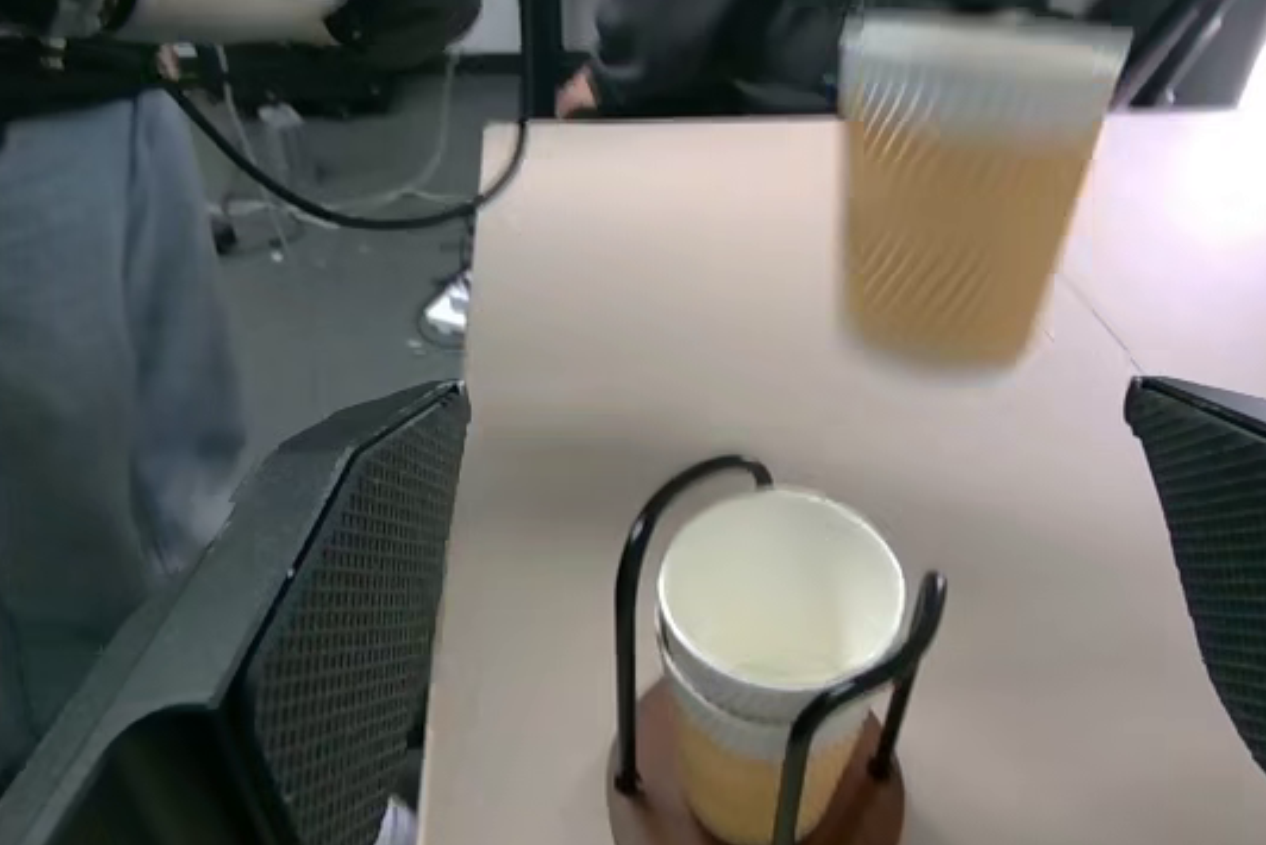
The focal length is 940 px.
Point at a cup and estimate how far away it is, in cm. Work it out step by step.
Position in the image: (974, 115)
Edge pixels: (849, 178), (1074, 199)
Size in the image = sqrt((1074 - 849)^2 + (199 - 178)^2) = 226 px
Physical size ≈ 5.7 cm
Depth = focal length * physical size / size in the image = 940 * 5.7 / 226 = 23.7 cm
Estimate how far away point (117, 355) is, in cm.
85.4
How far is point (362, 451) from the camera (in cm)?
7.8
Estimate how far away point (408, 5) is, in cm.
39.0
